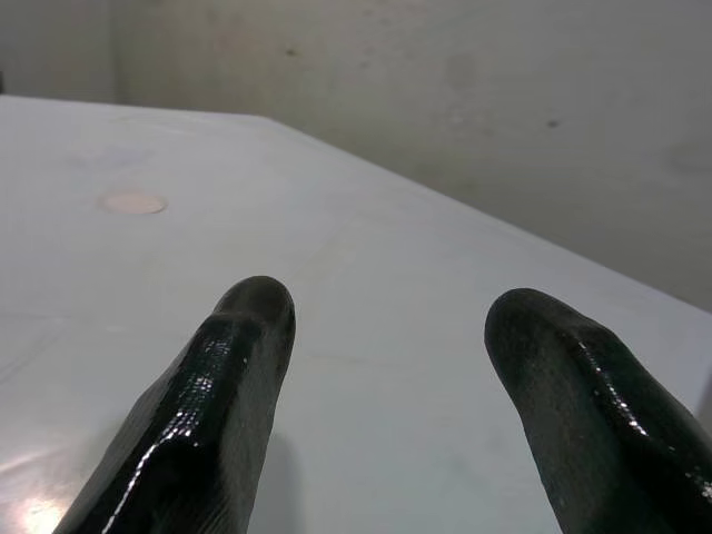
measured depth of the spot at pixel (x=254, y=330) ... 0.074 m.
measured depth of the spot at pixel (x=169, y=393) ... 0.061 m.
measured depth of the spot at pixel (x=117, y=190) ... 0.405 m.
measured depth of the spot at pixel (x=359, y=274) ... 0.348 m.
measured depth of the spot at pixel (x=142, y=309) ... 0.262 m.
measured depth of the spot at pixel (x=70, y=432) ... 0.183 m.
